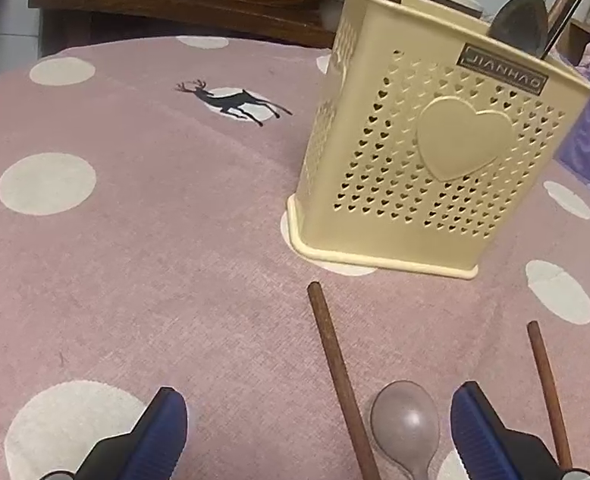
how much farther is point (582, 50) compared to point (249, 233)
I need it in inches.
30.6
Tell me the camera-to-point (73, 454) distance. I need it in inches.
6.0
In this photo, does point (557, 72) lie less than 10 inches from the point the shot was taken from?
Yep
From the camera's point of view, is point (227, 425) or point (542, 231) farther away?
point (542, 231)
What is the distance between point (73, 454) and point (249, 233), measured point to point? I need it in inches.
6.5
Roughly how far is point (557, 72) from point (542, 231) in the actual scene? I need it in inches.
8.9
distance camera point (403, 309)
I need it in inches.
10.3
